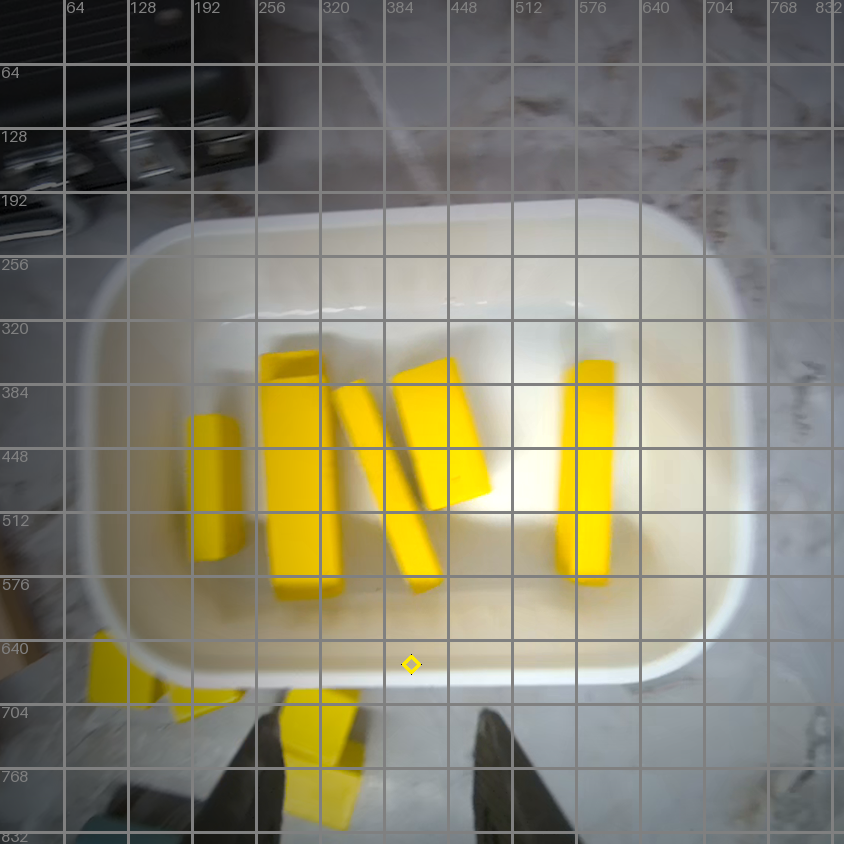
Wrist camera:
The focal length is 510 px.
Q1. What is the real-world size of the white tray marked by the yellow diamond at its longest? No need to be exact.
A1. about 24 cm

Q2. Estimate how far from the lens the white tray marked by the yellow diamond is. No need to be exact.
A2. about 19 cm

